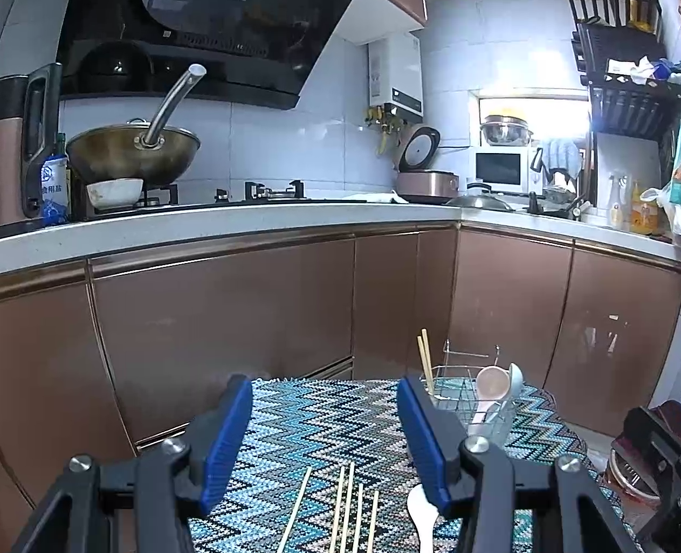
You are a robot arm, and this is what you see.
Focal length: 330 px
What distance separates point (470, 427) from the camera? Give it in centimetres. It's roughly 37.2 cm from the lens.
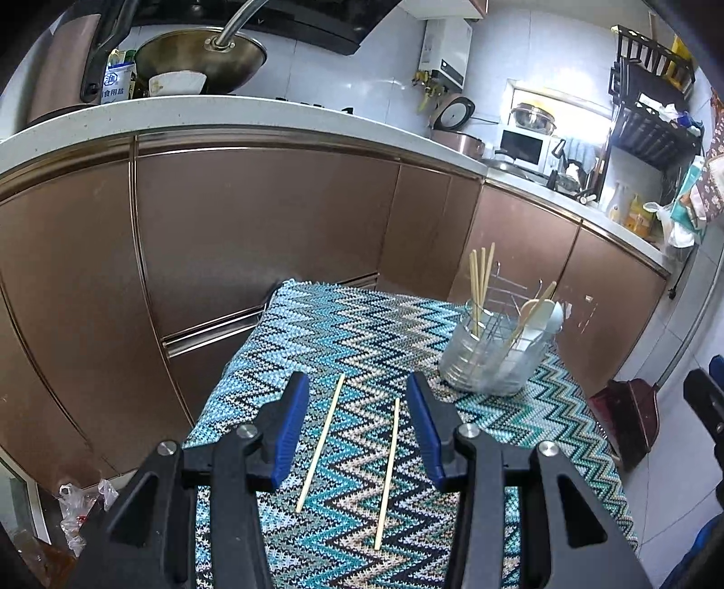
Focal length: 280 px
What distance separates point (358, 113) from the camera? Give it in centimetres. It's roughly 106.3 cm from the lens.
